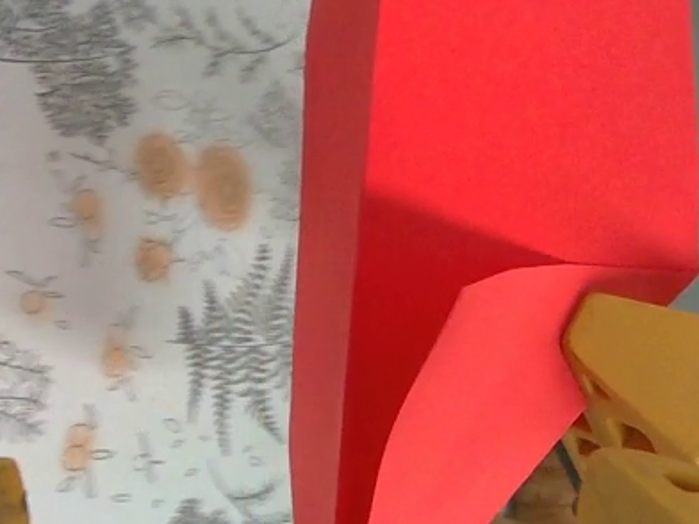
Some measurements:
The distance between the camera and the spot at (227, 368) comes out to 31.8 cm.
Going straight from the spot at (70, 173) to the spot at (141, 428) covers 10.3 cm.
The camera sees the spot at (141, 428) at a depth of 27.3 cm.
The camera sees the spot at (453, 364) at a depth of 14.6 cm.
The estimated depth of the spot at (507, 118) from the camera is 15.4 cm.
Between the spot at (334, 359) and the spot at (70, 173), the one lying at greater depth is the spot at (70, 173).
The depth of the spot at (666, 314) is 16.1 cm.
